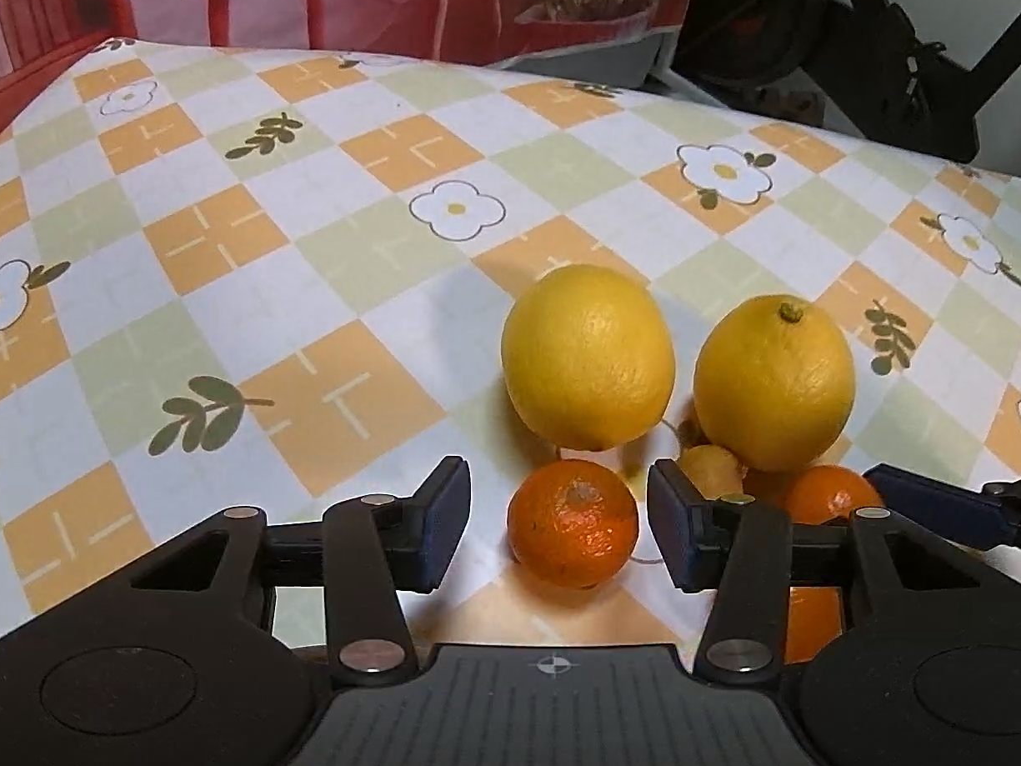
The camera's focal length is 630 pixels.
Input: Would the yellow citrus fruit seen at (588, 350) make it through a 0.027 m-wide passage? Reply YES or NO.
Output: NO
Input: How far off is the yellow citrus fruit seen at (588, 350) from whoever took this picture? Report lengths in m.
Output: 0.180
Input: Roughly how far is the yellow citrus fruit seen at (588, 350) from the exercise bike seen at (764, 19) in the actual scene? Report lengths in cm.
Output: 119.8
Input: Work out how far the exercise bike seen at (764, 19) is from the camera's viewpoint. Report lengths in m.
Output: 1.115
